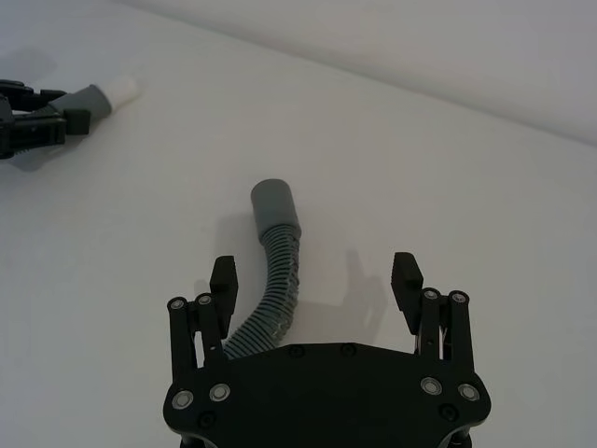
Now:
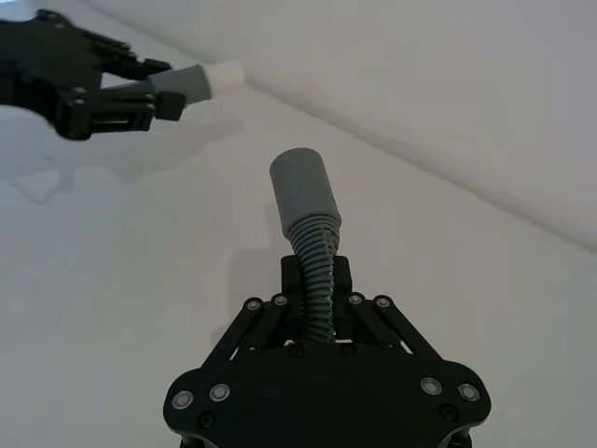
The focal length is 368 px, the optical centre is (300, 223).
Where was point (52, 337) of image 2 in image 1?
[8, 287]
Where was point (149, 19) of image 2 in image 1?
out of view
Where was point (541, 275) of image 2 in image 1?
[469, 155]
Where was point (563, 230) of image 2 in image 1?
[488, 112]
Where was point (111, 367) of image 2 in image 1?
[74, 302]
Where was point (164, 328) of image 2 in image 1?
[119, 259]
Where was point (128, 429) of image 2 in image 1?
[102, 350]
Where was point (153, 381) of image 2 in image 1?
[117, 306]
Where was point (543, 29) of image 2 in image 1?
out of view
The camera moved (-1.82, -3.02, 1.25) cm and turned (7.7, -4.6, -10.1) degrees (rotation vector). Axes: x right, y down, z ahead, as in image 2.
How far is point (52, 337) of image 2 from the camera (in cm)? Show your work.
Same point in image 1: (8, 287)
Lens distortion: small
With the camera's turn undone = (8, 287) rotated by (-7.7, 4.6, 10.1) degrees = (37, 285)
Parallax in y = 285 - 337 = -52 px
Pixels from centre = 285 - 223 = 62 px
Depth = (focal length * move down - pixels from centre * move ahead) / parallax = (368 * (-3.02) - 62 * 1.25) / (-52) = (-1111.36 - 77.5) / (-52) = -1188.86 / (-52) = 22.9 cm
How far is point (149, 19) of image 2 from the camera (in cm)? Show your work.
Same point in image 1: out of view, so can't triangulate
Depth: about 44.6 cm
